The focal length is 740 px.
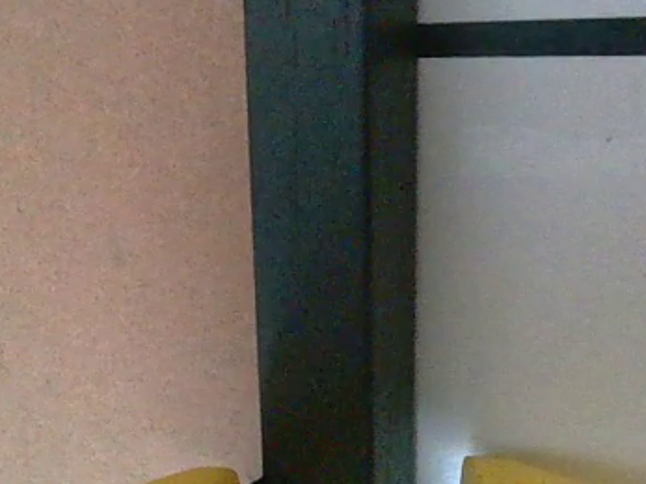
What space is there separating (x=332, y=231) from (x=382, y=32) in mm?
22

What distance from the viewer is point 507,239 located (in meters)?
0.087

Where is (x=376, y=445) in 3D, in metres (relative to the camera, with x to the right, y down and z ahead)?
(0.006, 0.023, 0.083)

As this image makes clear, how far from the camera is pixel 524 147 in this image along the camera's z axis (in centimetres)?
8.3

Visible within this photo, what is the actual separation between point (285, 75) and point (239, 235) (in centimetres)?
3.4

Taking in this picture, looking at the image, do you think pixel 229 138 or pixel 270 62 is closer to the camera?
pixel 270 62

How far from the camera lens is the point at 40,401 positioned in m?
0.134

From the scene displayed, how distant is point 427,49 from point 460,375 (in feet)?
0.135

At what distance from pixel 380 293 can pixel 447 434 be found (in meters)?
0.026

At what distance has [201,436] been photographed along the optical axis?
11.8 cm

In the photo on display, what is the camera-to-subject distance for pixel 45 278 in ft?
0.413

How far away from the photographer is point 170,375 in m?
0.118

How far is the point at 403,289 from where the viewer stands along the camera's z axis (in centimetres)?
8.6

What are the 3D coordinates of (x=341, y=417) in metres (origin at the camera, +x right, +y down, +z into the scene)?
(0.002, 0.020, 0.083)

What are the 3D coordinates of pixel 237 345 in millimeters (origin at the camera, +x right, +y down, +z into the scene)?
(-13, 15, 111)

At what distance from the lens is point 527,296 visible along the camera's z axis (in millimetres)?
89

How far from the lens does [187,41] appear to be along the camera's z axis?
0.338 feet

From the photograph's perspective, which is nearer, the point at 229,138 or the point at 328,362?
the point at 328,362

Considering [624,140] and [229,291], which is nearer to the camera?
[624,140]

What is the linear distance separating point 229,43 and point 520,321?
5.3cm

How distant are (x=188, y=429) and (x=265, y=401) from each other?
36 millimetres
